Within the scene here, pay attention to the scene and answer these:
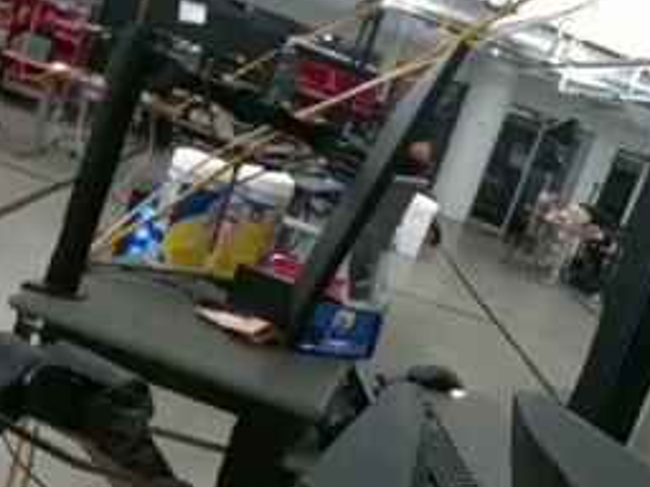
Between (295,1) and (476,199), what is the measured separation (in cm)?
172.8

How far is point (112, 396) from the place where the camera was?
0.549 metres

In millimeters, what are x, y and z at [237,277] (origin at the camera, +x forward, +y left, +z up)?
(1339, 137, -56)

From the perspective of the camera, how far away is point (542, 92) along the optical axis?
525.3 cm

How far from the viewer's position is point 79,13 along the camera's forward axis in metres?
5.386

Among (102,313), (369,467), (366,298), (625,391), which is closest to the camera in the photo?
(369,467)

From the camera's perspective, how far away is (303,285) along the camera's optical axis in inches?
49.33

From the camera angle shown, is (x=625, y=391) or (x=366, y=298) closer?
(x=625, y=391)

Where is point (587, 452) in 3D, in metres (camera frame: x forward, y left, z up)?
(0.081, -0.027, -0.021)

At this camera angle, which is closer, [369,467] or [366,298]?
[369,467]

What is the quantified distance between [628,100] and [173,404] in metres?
3.496

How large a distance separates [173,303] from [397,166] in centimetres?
46.0

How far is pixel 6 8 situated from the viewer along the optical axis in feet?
17.617

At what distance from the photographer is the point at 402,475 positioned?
7.7 centimetres

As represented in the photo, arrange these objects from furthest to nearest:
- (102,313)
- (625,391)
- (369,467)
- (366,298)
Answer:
(366,298), (102,313), (625,391), (369,467)

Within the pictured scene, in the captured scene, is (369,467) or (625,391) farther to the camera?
(625,391)

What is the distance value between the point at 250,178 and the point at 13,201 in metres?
3.721

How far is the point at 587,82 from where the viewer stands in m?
5.126

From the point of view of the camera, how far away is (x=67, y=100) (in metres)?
5.908

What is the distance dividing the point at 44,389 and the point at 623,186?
512.7 centimetres

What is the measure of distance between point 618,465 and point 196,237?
1.424 m

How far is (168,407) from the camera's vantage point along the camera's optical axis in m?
3.035

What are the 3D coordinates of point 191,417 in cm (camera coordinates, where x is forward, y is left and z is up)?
(300.1, 47.3, -63.0)
